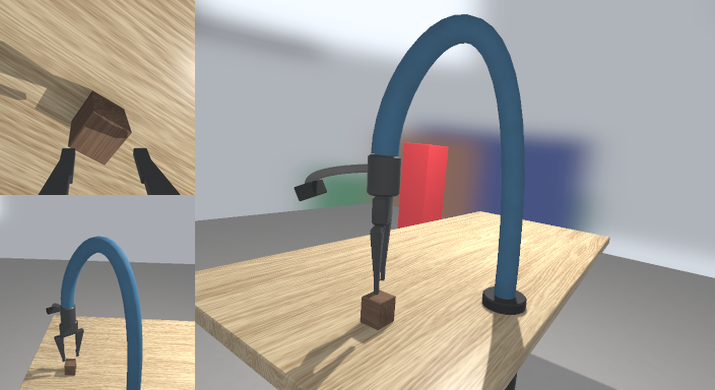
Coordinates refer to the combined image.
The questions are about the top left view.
straight-line distance the block at [98, 128] to the spot at [46, 6]	11.2 centimeters
straight-line distance the spot at [54, 16] to the spot at [121, 186]	20.7 centimeters
straight-line distance the spot at [47, 102] to the spot at [105, 30]	9.0 centimeters
straight-line distance the spot at [57, 134] to the spot at [157, 52]	13.2 centimeters
the block at [98, 128] z distance from camera	18.3 centimeters
closer: the spot at [46, 6] or the spot at [57, 134]	The spot at [46, 6]
larger camera distance the spot at [121, 186] or the spot at [54, 16]	The spot at [121, 186]
